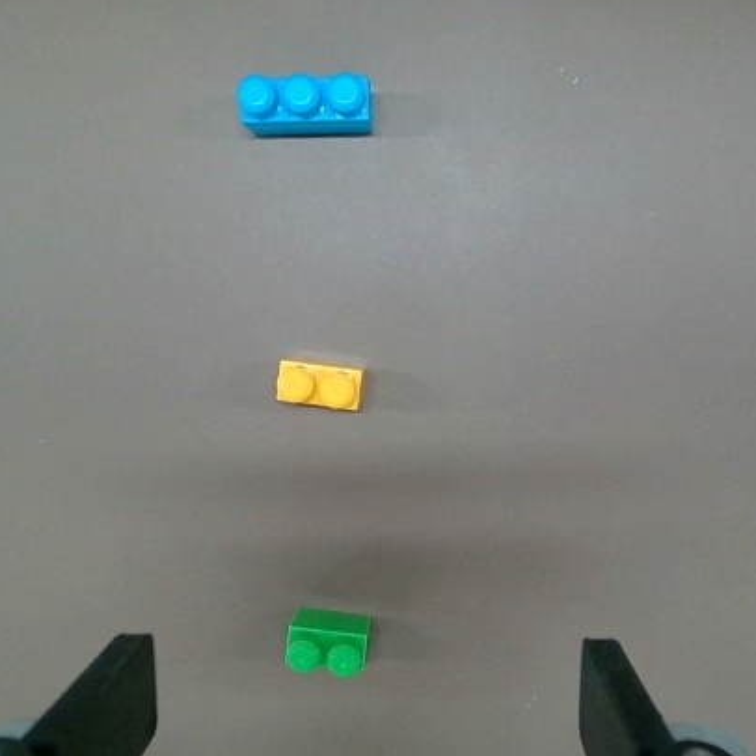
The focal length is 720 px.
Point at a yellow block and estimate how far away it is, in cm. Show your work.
Location: (306, 382)
Endpoints: (278, 380), (360, 390)
Apparent size = √((360 - 278)² + (390 - 380)²) = 83 px
Real size ≈ 6.1 cm
Depth = focal length · real size / apparent size = 720 · 6.1 / 83 = 52.9 cm
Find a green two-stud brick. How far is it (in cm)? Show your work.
Location: (326, 637)
Endpoints: (287, 637), (368, 649)
Apparent size = √((368 - 287)² + (649 - 637)²) = 82 px
Real size ≈ 6.4 cm
Depth = focal length · real size / apparent size = 720 · 6.4 / 82 = 56.2 cm
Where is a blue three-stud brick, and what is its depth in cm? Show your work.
Location: (302, 103)
Endpoints: (241, 106), (369, 103)
Apparent size = √((369 - 241)² + (106 - 103)²) = 128 px
Real size ≈ 9.3 cm
Depth = focal length · real size / apparent size = 720 · 9.3 / 128 = 52.3 cm
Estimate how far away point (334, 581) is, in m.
0.600
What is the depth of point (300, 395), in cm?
53.7
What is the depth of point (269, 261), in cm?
57.2
